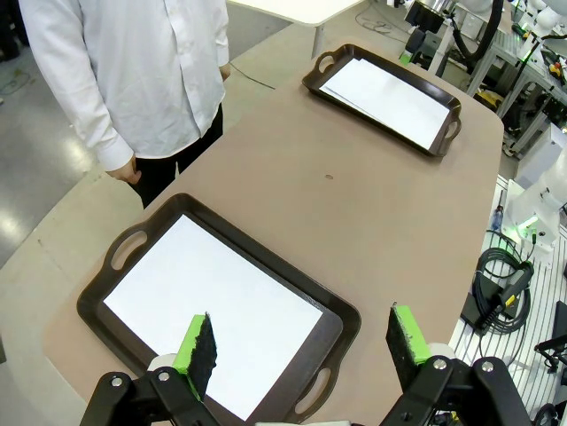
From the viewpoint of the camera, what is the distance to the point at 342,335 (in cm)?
48.0

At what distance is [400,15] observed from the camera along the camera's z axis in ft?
10.27

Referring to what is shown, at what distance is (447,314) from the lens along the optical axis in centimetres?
51.9

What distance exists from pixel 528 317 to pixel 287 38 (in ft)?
8.74

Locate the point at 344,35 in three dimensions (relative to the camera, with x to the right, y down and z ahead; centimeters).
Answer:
(57.5, -171.7, 265.8)

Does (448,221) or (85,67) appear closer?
(85,67)

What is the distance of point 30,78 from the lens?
202.9 centimetres

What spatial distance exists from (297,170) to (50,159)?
1827 mm

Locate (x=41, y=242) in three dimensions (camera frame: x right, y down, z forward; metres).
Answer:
(-1.293, 0.137, 1.363)

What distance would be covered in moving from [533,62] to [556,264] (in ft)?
5.53

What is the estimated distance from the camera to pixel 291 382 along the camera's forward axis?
0.44 metres

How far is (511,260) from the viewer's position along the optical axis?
2.402 feet

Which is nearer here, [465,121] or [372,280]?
[372,280]

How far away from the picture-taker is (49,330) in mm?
425

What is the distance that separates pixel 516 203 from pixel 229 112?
1.69 m

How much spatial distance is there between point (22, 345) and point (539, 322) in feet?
6.79

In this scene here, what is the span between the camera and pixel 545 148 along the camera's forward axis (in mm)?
1541

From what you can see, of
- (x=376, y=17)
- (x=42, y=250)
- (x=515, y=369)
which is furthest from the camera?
(x=376, y=17)

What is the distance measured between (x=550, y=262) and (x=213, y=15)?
3.878 feet

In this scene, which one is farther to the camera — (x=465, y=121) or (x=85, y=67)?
(x=465, y=121)

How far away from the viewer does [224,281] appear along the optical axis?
0.51m

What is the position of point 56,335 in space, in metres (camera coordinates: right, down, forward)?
(-0.388, 0.201, 0.423)

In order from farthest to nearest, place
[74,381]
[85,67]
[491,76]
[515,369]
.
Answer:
[491,76]
[515,369]
[85,67]
[74,381]
